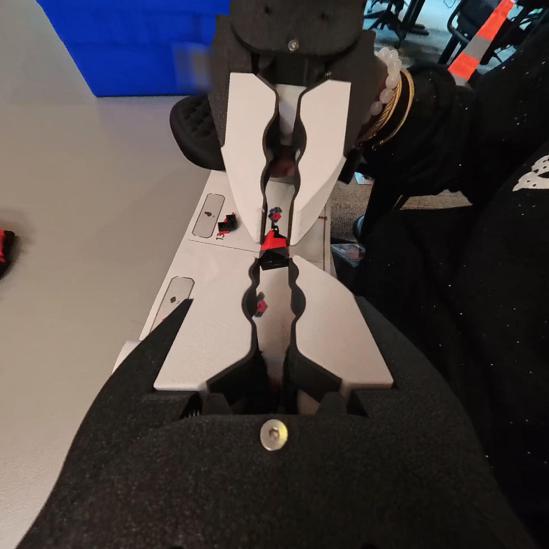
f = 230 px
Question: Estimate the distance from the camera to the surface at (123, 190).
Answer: 213 mm.

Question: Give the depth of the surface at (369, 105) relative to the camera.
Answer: 124 mm.

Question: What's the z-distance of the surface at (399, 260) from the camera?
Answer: 250 mm.

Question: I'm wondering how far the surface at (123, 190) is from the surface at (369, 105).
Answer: 211 mm.

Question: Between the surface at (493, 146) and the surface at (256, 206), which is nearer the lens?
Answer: The surface at (256, 206).

